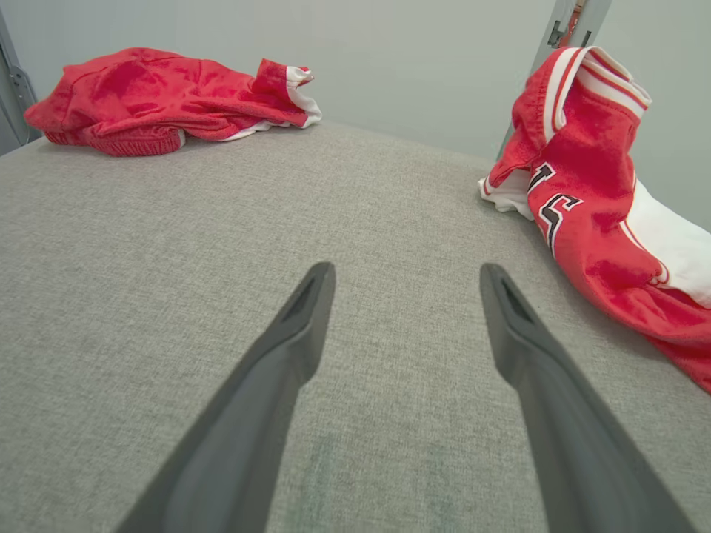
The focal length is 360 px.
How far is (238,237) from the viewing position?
0.785 feet

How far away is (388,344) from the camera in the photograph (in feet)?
0.630

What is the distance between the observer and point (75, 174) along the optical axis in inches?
10.97

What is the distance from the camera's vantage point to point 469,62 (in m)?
0.586

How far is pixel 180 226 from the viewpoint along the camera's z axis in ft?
0.795

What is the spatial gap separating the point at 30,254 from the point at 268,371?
0.724ft

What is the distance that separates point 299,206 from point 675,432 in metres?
0.267

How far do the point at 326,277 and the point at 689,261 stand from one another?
287 millimetres

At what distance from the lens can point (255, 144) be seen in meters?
0.338

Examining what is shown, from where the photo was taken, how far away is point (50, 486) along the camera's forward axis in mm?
142

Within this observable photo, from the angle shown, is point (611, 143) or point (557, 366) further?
point (611, 143)

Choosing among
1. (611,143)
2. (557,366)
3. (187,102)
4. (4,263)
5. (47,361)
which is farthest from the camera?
(187,102)

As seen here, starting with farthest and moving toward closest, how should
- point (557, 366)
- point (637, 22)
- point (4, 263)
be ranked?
point (637, 22), point (4, 263), point (557, 366)

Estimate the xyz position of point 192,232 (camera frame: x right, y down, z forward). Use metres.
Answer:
(-0.102, -0.022, 0.238)

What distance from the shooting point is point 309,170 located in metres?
0.311

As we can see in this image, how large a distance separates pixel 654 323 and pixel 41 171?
430mm

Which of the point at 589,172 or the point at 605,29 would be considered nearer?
the point at 589,172

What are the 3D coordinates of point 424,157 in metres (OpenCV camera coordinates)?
(0.074, -0.117, 0.376)

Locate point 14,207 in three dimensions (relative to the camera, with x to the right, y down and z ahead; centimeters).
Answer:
(-21.9, -3.8, 24.5)

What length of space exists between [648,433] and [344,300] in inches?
6.88

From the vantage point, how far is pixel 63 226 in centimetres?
23.4

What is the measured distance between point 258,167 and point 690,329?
0.319 metres

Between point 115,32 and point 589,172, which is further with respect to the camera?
point 115,32
